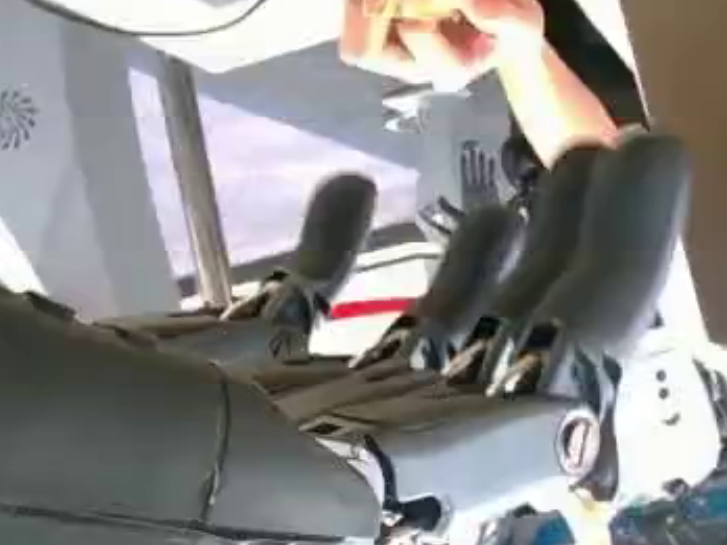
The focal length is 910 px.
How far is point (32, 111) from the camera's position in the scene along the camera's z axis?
1397mm

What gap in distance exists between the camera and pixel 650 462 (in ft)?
6.622

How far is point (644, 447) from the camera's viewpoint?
2026 mm

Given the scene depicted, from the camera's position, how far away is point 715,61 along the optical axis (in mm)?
299

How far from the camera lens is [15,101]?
4.608ft

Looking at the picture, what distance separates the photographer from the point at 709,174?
28.8 cm
